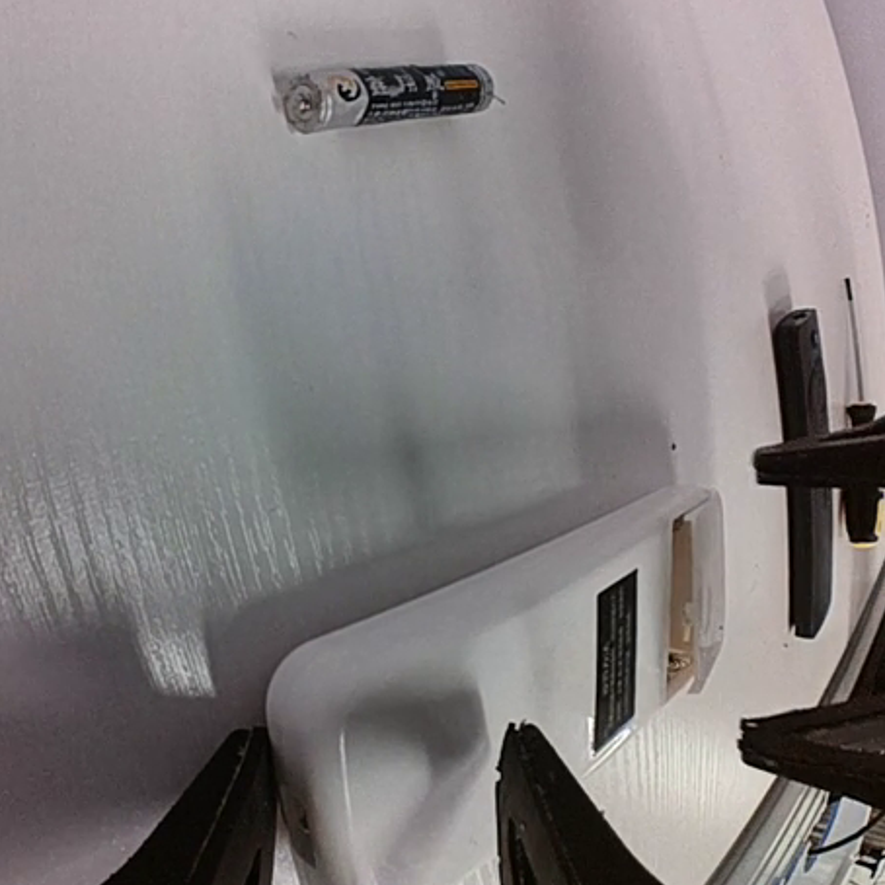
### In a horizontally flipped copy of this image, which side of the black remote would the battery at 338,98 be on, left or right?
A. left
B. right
B.

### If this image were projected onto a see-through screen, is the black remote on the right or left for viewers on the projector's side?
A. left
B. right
B.

